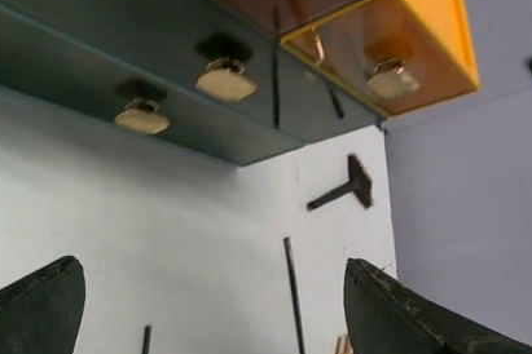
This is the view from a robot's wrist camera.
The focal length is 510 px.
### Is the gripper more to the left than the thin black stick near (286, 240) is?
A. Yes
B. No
A. Yes

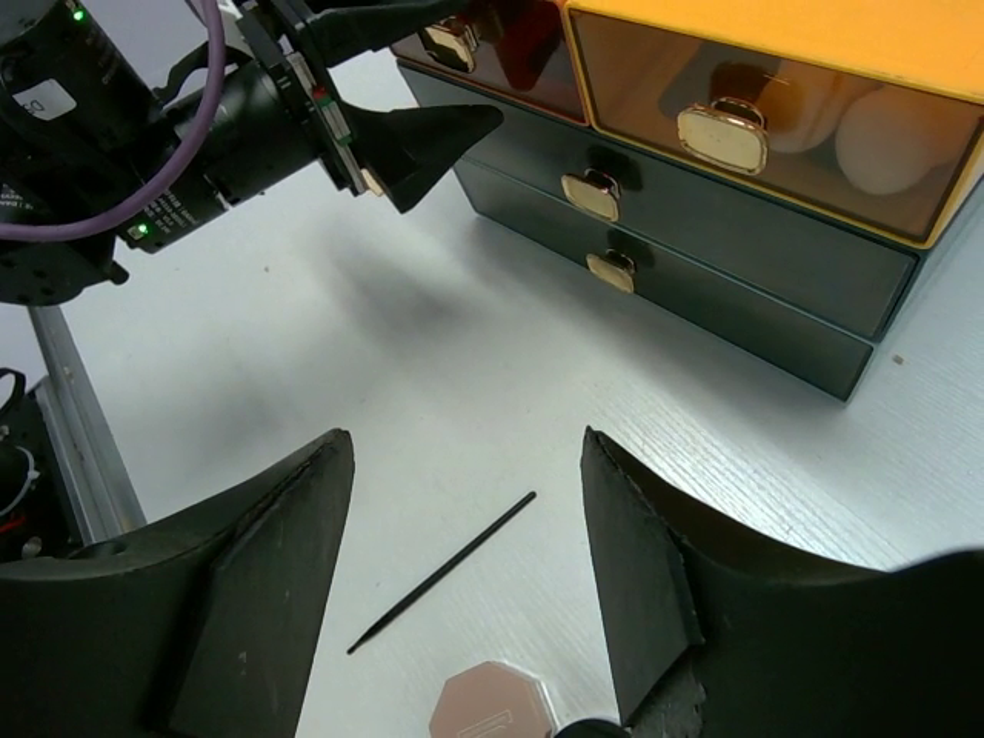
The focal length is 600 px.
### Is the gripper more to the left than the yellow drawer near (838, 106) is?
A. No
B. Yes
B. Yes

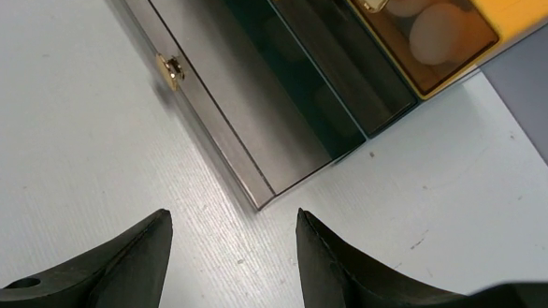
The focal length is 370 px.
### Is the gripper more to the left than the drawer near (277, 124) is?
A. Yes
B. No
A. Yes

